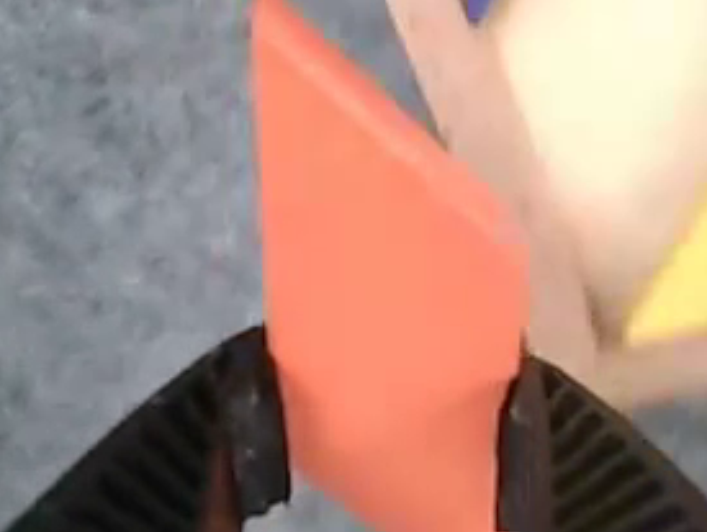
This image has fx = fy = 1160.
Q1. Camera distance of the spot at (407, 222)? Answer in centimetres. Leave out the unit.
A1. 12.1

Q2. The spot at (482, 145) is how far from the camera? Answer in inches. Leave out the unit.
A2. 6.6

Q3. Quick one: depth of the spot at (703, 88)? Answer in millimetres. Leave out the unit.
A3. 155

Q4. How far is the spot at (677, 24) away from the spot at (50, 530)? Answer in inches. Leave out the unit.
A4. 4.0

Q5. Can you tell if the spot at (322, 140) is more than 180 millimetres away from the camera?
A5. no

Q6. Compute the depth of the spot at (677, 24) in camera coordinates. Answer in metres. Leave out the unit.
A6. 0.153

